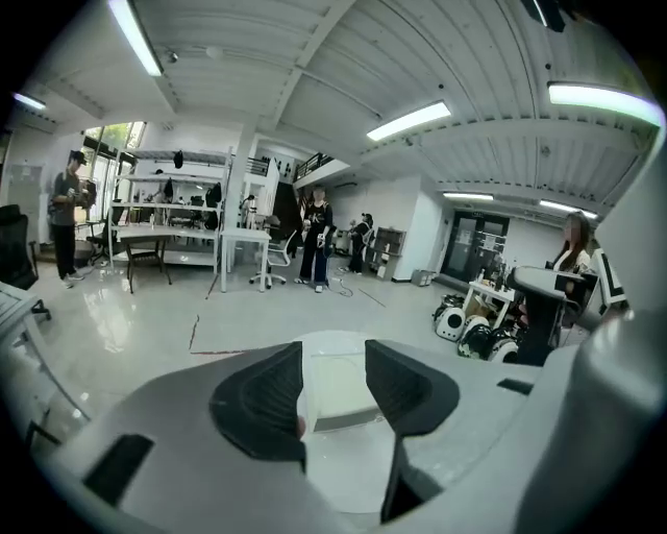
Between the box at 339,389 and point 436,248, which is nearer the lens?

the box at 339,389

Let me know the depth of point 435,316.

2.04 metres

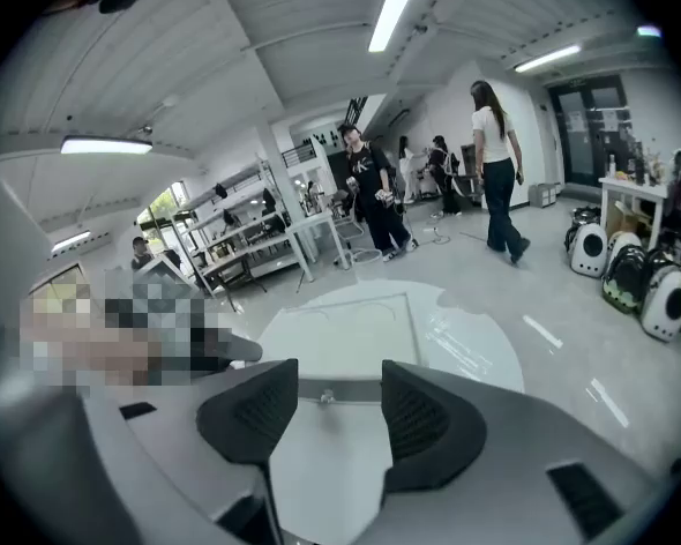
Between point 419,243 and the box at 360,327, which is nearer the lens?

the box at 360,327

Let me know the depth of point 459,218.

2.64 metres

